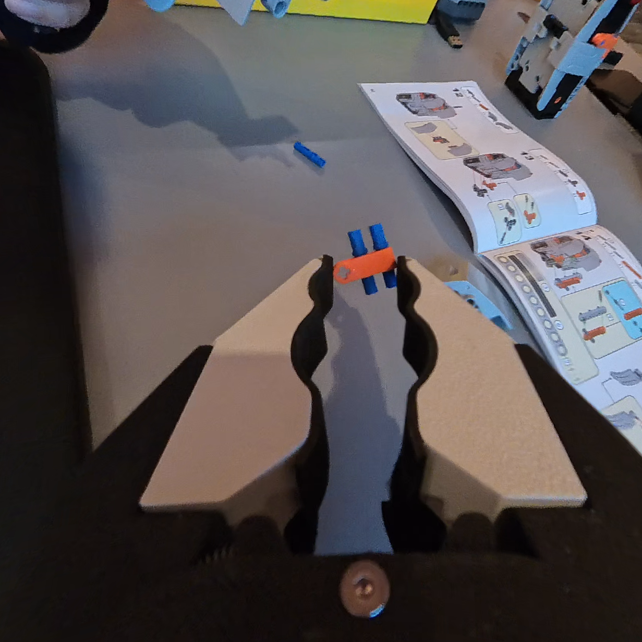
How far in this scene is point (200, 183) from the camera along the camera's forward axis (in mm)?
249

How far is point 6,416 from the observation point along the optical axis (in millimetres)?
157

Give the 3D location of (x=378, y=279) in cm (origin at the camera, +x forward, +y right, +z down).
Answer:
(23.5, 3.5, -2.5)

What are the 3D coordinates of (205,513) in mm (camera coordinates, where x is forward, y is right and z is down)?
(67, -16, 28)

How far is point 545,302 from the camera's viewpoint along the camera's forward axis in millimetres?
240

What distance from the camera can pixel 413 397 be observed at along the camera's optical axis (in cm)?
8.0

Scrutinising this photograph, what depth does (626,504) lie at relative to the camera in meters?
0.059

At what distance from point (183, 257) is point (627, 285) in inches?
11.13

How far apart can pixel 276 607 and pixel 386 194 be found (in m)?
0.258

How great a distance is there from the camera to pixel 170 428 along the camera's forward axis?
0.263 ft

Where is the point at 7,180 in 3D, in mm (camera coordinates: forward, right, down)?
(203, -137, -64)

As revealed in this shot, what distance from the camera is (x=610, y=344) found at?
240mm

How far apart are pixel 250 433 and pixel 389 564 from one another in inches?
1.30

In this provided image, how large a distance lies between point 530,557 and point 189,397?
6.4cm

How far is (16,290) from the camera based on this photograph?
0.586 feet

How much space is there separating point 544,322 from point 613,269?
0.087 m

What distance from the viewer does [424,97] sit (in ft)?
1.114

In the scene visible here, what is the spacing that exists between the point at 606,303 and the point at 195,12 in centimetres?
37.9
